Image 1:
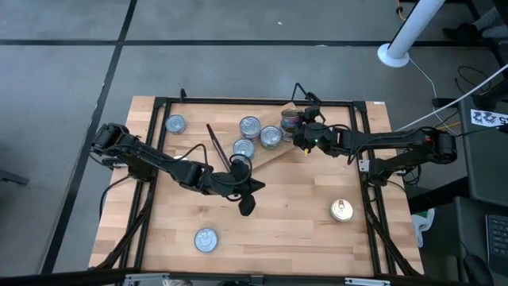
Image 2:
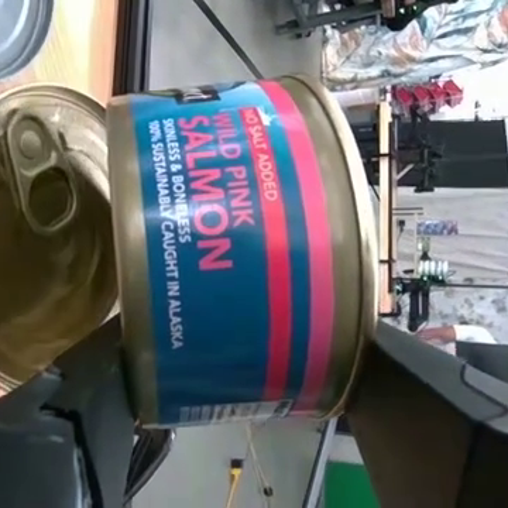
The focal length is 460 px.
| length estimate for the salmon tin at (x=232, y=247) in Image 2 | 6.9 cm. |
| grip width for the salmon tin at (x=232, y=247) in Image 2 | 4.5 cm. |
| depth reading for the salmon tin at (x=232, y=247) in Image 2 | 7.8 cm. |
